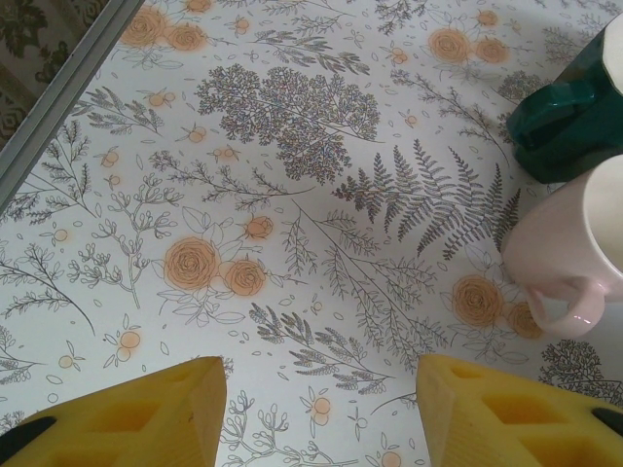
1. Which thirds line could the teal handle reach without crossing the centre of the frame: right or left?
Right
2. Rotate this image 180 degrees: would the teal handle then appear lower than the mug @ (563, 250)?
Yes
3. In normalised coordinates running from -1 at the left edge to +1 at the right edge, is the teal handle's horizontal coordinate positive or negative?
Positive
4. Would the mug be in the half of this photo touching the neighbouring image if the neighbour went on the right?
Yes
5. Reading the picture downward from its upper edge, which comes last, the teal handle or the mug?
The mug
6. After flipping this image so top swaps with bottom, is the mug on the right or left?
Right
